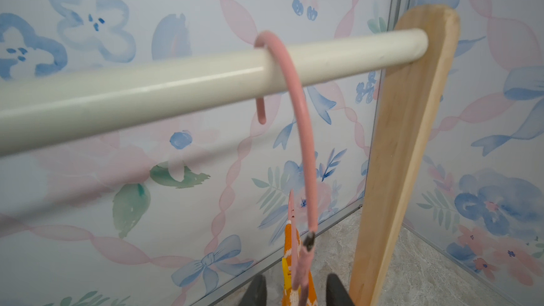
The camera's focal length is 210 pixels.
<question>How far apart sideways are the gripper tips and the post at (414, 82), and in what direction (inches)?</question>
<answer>2.2 inches right.</answer>
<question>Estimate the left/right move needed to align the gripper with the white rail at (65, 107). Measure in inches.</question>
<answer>1.9 inches left.</answer>
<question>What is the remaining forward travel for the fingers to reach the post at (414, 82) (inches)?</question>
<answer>1.6 inches.</answer>
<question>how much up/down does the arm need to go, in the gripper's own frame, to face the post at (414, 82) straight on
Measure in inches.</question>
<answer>2.9 inches up.</answer>
